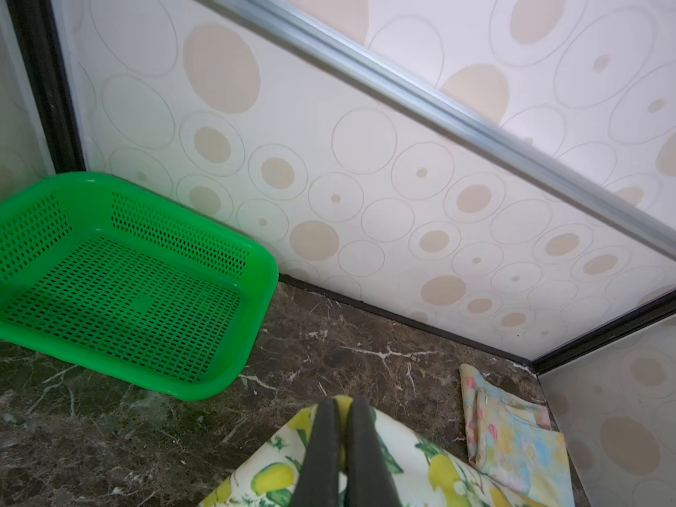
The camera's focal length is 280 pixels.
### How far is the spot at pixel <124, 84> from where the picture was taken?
It's about 41.4 cm away.

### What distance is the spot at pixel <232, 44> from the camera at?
Somewhere near 37.3 cm.

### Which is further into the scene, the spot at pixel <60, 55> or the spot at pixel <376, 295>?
The more distant is the spot at pixel <376, 295>.

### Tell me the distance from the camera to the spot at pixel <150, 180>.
Its depth is about 51.9 cm.

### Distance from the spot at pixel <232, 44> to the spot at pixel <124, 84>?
Somewhere around 17.9 cm.

